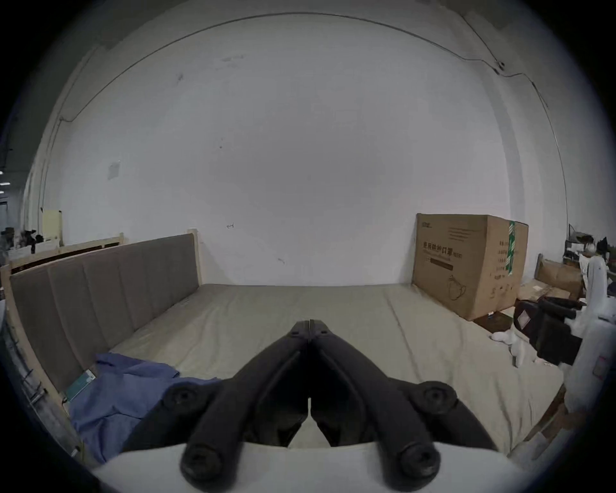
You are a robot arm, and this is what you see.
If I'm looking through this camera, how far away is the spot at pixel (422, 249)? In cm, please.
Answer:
about 106.5 cm
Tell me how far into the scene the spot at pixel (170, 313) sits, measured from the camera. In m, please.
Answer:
about 0.681 m
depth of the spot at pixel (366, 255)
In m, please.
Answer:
about 1.136 m
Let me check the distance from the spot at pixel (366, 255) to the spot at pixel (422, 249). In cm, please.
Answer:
about 39.1 cm
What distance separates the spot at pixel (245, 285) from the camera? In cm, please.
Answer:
about 112.6 cm
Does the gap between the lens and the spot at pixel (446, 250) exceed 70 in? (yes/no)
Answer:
no
